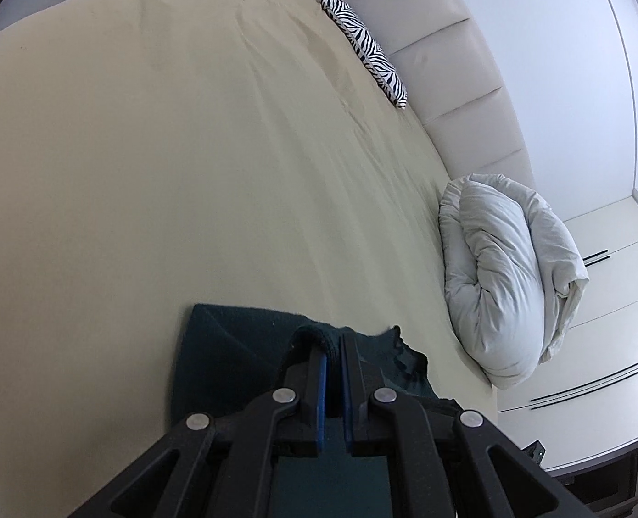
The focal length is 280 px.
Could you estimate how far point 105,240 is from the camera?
0.115 meters

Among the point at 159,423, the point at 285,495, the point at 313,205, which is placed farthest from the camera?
the point at 313,205

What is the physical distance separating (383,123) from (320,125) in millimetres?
442

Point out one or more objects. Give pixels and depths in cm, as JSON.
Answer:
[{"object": "dark teal garment", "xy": [225, 353], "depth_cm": 15.0}, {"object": "zebra-print pillow", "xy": [367, 50], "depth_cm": 87.7}, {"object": "beige bed sheet", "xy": [147, 155], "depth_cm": 14.6}, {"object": "padded headboard", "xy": [459, 54], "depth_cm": 102.5}, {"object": "rolled white duvet", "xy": [500, 279], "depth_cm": 56.1}]

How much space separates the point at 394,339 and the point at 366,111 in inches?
21.15

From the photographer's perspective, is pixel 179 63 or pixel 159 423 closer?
pixel 159 423

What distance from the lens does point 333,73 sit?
1.613 feet

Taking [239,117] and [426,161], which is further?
[426,161]

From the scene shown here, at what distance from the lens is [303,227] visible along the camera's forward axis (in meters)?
0.256

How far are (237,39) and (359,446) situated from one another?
15.53 inches

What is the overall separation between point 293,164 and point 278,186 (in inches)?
1.73

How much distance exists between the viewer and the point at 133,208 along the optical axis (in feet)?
0.435

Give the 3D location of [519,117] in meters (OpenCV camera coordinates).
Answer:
(1.251, -0.912, 1.280)

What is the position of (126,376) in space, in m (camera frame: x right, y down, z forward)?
(-0.093, 0.056, 0.104)

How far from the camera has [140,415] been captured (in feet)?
0.332

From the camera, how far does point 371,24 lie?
1003 millimetres

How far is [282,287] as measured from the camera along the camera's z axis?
0.696ft

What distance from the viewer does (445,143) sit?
142.3 cm
